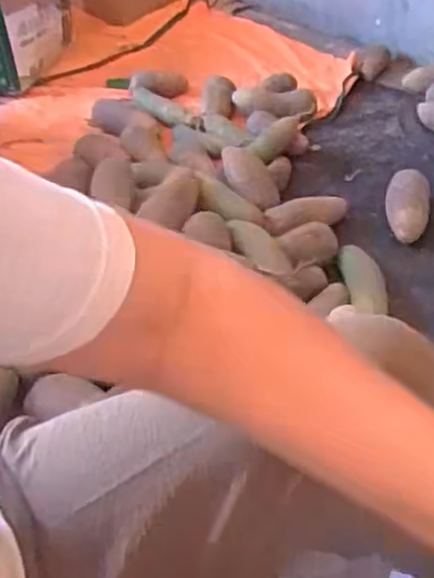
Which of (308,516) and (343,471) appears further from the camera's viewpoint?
(308,516)

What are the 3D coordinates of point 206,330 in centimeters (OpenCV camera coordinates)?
(-0.4, 1.9, 34.1)

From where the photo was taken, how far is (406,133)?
137.6 centimetres

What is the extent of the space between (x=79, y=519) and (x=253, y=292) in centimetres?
19.6

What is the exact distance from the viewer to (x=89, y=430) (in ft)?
1.54

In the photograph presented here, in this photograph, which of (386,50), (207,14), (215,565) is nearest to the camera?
(215,565)

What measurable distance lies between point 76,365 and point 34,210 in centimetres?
11.1

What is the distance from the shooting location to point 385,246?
1.19 meters

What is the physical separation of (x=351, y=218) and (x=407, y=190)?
121 mm

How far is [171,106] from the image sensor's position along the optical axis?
141.8 cm

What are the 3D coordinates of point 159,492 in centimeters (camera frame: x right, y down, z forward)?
(-3.3, 12.0, 43.1)

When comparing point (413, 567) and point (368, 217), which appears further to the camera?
point (368, 217)

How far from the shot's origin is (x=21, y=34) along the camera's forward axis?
1473 millimetres

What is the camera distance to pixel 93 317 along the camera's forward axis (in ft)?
1.01

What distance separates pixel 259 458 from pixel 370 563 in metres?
0.43

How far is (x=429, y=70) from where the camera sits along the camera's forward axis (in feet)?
4.79

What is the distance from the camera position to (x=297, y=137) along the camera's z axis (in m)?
1.29

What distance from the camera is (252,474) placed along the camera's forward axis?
1.398 ft

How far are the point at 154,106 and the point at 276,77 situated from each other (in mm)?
300

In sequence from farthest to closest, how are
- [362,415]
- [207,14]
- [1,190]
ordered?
[207,14], [362,415], [1,190]

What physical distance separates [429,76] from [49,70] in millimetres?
905

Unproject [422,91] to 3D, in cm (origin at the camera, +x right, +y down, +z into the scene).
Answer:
(46.9, -45.0, 144.7)

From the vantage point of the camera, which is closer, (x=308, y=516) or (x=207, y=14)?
(x=308, y=516)
